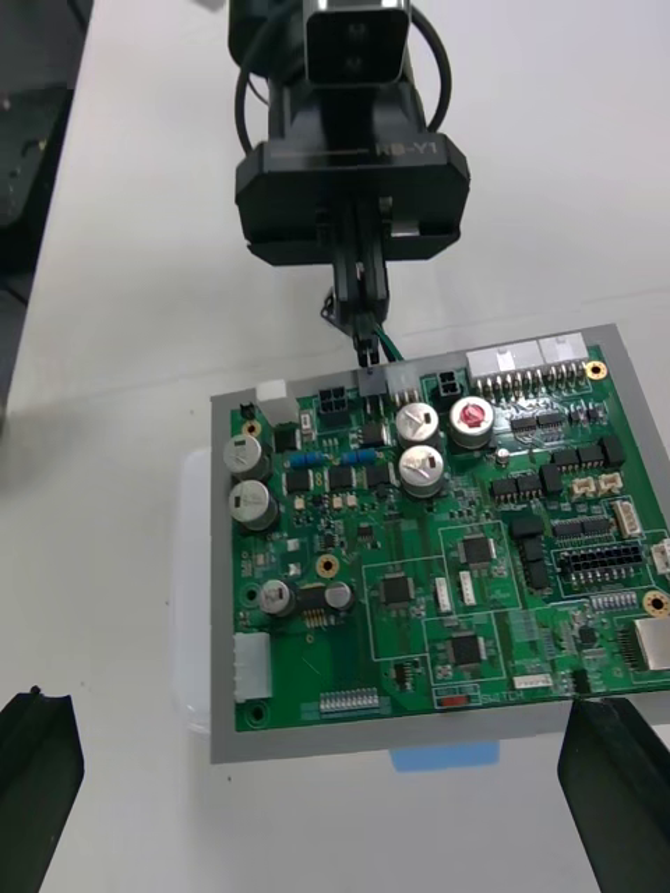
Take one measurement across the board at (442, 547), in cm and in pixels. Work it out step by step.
Actual span ≈ 13.8 cm
Edge pixels: (424, 376), (460, 709)
Apparent span = √((460 - 424)² + (709 - 376)²) = 335 px
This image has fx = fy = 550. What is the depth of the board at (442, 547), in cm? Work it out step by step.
Depth = focal length · actual span / apparent span = 550 · 13.8 / 335 = 22.7 cm
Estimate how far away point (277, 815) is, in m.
0.32
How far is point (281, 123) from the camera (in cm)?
28.2
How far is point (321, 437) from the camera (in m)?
0.25
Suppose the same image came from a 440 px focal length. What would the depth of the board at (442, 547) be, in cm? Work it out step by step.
Depth = focal length · actual span / apparent span = 440 · 13.8 / 335 = 18.1 cm
